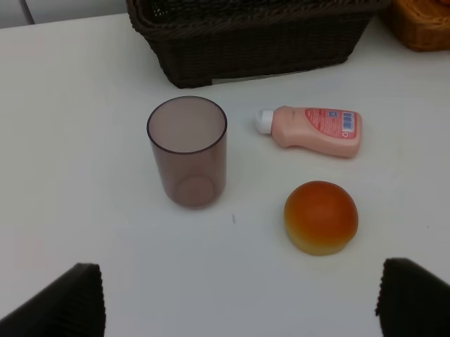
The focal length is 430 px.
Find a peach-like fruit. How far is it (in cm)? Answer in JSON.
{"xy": [321, 217], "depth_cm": 37.5}
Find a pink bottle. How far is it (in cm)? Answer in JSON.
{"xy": [316, 130], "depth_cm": 45.0}
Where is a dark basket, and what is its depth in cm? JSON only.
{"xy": [253, 42], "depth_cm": 48.2}
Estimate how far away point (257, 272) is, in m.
0.389
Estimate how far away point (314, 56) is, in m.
0.529
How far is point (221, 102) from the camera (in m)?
0.519
